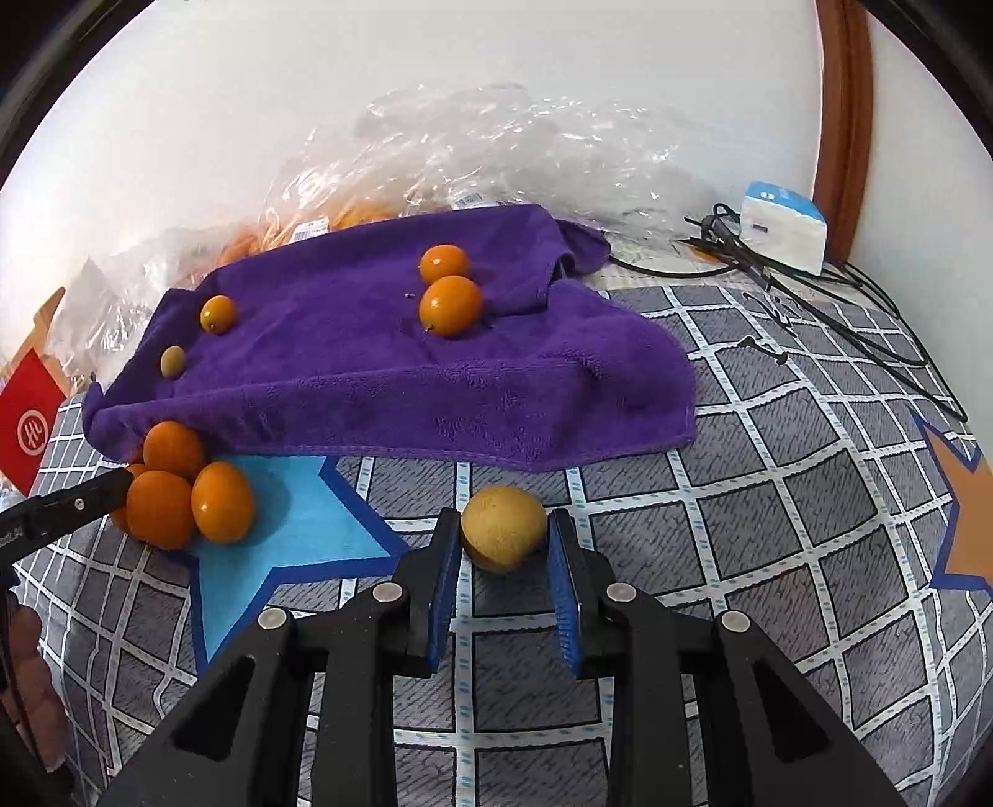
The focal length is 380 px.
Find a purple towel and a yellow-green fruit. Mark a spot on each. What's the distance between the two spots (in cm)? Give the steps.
Purple towel: pixel (329, 362), depth ≈ 19.9 cm
Yellow-green fruit: pixel (504, 522), depth ≈ 10.6 cm
Gap in the image plane ≈ 11.7 cm
Depth gap = 19.9 - 10.6 = 9.3 cm
Total distance = √(gap in the image plane² + depth gap²) = √(11.7² + 9.3²) = 14.9 cm
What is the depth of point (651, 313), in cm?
20.8
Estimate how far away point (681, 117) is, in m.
0.295
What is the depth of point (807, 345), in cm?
18.5
